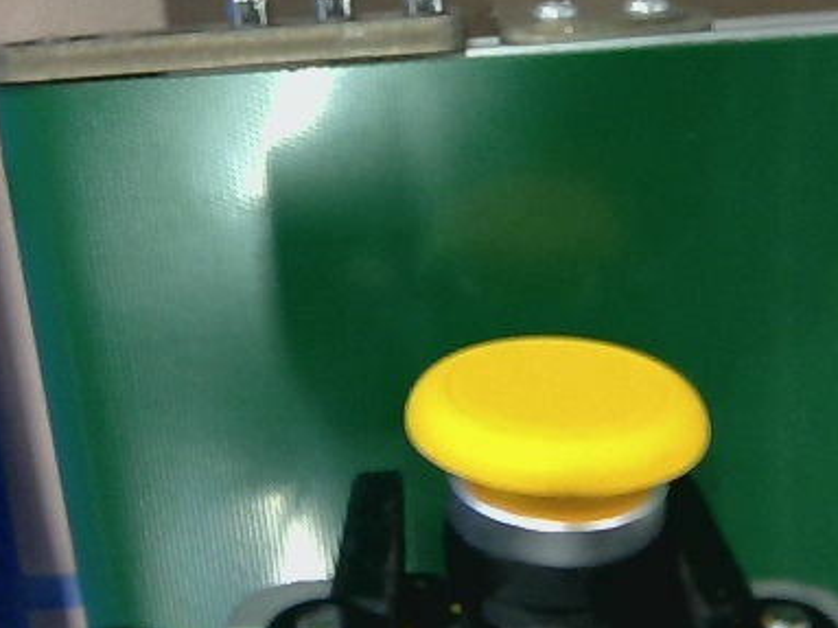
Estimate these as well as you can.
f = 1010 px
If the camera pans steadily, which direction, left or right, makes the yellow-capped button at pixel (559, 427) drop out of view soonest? Left.
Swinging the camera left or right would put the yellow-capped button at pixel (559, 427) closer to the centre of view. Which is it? Right.
